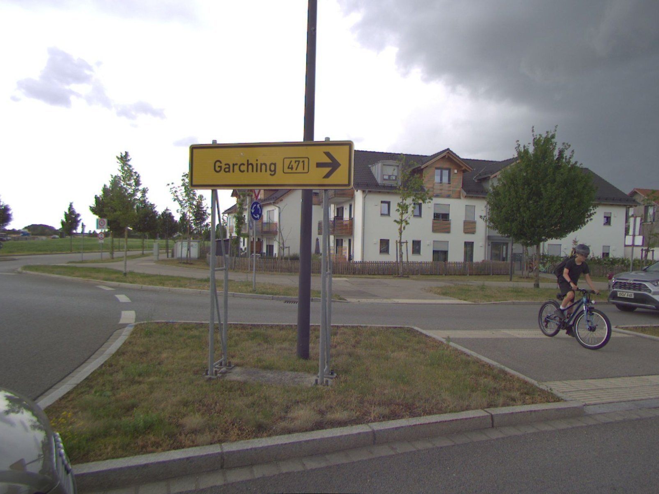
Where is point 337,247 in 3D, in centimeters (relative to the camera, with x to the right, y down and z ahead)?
(73, 1, 3808)

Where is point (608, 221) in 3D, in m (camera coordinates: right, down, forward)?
(25.24, -2.18, 37.46)

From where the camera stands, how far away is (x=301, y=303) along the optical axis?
10.2 m

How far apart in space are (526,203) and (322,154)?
1612cm

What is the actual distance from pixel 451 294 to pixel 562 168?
8.02m

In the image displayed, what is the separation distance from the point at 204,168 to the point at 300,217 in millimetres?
39135

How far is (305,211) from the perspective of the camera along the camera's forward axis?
43.5m

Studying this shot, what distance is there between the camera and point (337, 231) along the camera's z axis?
37.1m

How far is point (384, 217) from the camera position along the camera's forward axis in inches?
1262

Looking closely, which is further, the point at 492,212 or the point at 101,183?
the point at 101,183

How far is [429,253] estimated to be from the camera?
33125 millimetres

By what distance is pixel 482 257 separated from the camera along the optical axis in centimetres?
3401

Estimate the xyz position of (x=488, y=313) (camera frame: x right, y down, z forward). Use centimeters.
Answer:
(376, 153, 971)

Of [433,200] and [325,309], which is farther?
[433,200]

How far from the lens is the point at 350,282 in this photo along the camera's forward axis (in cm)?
1757

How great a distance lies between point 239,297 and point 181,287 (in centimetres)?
236

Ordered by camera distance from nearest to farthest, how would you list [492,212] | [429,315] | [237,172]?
1. [237,172]
2. [429,315]
3. [492,212]

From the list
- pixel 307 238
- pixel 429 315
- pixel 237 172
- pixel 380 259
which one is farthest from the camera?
pixel 307 238

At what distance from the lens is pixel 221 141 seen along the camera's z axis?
4188mm

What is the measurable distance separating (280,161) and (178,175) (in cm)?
123

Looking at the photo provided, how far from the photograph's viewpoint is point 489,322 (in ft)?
28.0

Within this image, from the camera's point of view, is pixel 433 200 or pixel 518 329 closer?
pixel 518 329

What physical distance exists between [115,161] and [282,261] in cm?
1032
